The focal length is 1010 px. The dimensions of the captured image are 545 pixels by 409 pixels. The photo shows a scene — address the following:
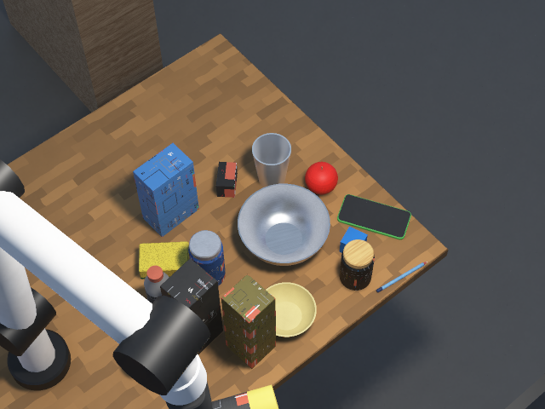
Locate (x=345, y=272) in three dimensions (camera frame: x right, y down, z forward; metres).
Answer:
(0.143, 0.133, 1.981)

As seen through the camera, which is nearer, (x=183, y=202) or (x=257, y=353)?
(x=257, y=353)

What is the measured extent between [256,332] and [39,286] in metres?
0.49

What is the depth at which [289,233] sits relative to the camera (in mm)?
2096

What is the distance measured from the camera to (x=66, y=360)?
1.92m

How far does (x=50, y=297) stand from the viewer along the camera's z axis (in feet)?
6.64

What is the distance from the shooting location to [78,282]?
1317mm

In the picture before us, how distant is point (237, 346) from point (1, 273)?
53.7 centimetres

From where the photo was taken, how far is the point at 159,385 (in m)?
1.29

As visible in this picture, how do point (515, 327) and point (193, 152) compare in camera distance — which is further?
point (515, 327)

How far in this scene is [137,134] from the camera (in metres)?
2.24

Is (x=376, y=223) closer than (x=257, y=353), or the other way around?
(x=257, y=353)

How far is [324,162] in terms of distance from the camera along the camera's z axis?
2128mm

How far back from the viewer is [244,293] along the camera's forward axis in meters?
1.80

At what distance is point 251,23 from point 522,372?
1.56 metres

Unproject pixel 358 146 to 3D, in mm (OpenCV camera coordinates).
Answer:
(285, -190, 3339)

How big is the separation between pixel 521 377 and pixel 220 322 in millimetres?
1292
